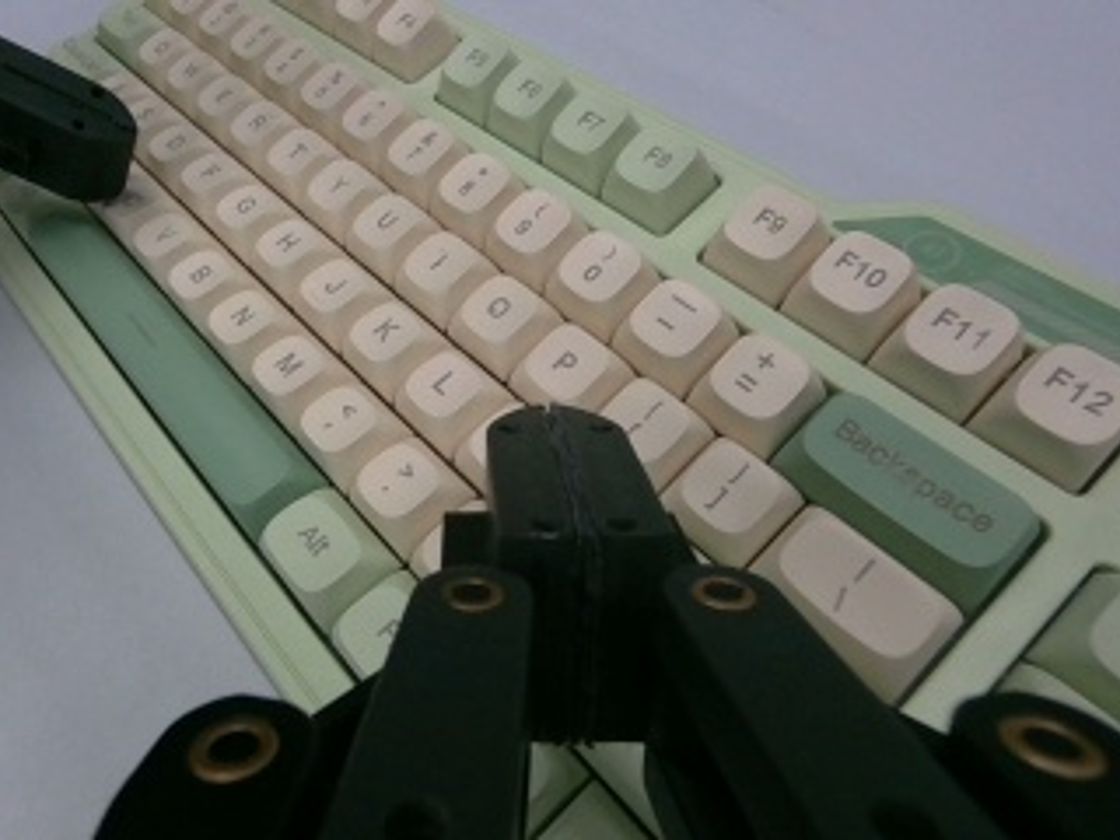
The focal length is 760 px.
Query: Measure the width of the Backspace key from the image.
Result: 2 cm
